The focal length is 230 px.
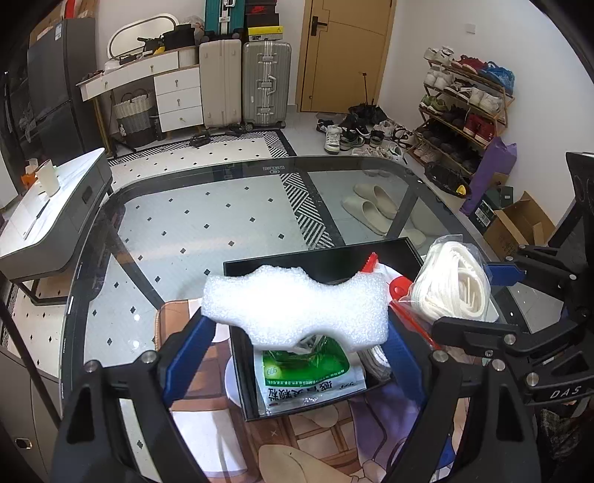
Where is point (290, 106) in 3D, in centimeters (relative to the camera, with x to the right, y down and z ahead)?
(-5.3, -138.7, 194.1)

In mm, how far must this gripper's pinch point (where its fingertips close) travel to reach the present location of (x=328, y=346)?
42

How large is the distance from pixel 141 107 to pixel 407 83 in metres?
2.295

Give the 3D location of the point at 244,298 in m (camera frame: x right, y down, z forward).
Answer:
(-0.024, 0.024, 0.103)

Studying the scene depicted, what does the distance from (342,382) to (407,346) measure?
8.8 centimetres

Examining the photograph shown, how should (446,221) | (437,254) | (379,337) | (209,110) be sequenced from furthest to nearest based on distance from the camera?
(209,110)
(446,221)
(437,254)
(379,337)

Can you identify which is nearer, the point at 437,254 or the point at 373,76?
the point at 437,254

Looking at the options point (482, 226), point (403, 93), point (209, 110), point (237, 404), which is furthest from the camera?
point (403, 93)

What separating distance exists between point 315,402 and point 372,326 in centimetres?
9.8

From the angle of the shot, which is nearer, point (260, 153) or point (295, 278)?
point (295, 278)

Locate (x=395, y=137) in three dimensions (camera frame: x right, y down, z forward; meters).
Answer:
(0.860, -0.946, 1.671)

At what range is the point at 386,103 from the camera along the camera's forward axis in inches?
75.91

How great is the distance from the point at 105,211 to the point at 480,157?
6.143ft

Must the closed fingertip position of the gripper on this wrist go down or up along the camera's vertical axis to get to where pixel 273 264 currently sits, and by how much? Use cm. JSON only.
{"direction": "up", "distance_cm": 2.1}

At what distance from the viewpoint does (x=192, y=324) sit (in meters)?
0.091

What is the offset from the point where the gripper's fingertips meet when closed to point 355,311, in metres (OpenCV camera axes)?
(0.028, -0.005, -0.030)

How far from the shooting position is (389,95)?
1.834 m

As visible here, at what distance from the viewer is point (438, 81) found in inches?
39.83

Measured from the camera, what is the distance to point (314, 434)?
14.7 centimetres

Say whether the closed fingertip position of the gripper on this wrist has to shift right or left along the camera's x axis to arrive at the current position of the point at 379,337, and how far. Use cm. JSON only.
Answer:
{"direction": "right", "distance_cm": 3.8}

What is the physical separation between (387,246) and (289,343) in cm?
15.4

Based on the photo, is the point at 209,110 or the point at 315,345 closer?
the point at 315,345

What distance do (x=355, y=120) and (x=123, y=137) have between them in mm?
2021

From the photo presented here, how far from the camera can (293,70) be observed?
1.654 meters

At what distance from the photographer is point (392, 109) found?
186.7cm

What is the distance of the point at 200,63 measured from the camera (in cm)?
106.9

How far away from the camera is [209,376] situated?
17.4 centimetres
